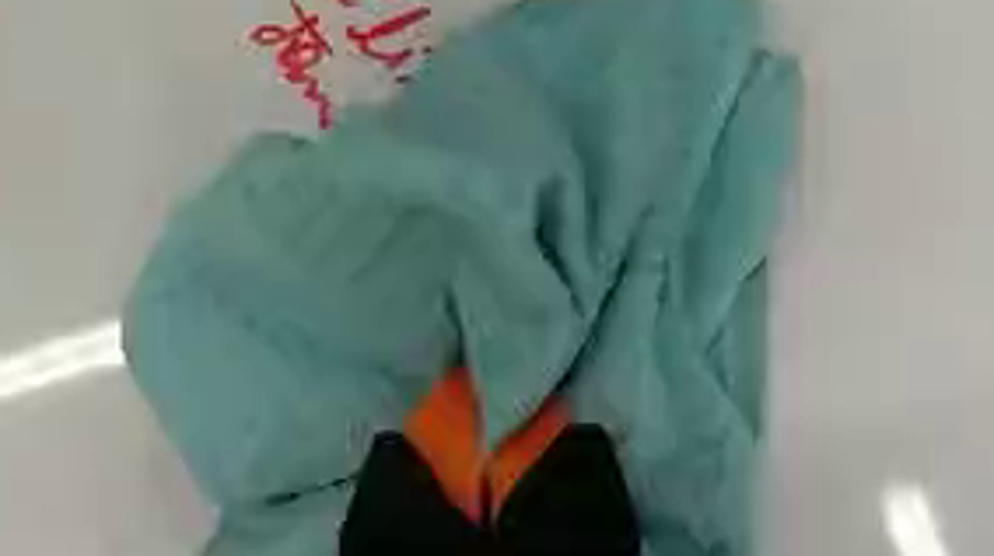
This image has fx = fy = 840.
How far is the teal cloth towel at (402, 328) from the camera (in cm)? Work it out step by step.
Real size ≈ 16.2 cm
Opposite edges: (134, 376), (764, 264)
Apparent size = √((764 − 134)² + (376 − 264)²) = 640 px
Depth = focal length × real size / apparent size = 840 × 16.2 / 640 = 21.3 cm
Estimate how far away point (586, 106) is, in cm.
22.0
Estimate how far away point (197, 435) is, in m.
0.208
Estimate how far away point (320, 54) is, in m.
0.240
